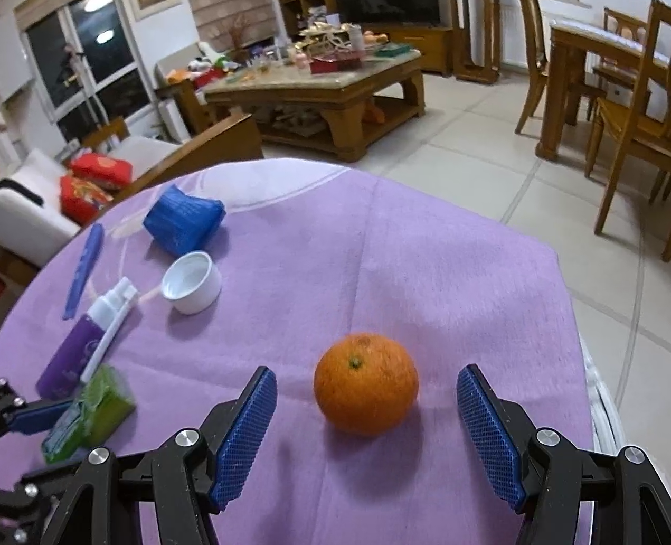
Query: Looking at this photo, what's the depth of the spot at pixel (459, 87)?
Result: 2.31m.
Query: closer one? the spot at pixel (633, 186) / the orange near (366, 383)
Result: The orange near (366, 383).
Query: Camera distance of the spot at pixel (166, 122)?
Result: 2.63m.
Query: Tell me the distance from the viewpoint to the spot at pixel (361, 144).
Result: 1.64m.
Query: farther from camera: the spot at pixel (441, 63) or the spot at pixel (325, 516)?
Result: The spot at pixel (441, 63).
Query: What distance is there between the orange near (366, 383) and the spot at pixel (361, 144)?
Result: 1.70m.
Query: camera to the spot at pixel (299, 161) distance pls
Result: 0.25m.
Query: I'm wondering how far the spot at pixel (325, 516) is from the spot at pixel (441, 63).
Result: 3.28m.
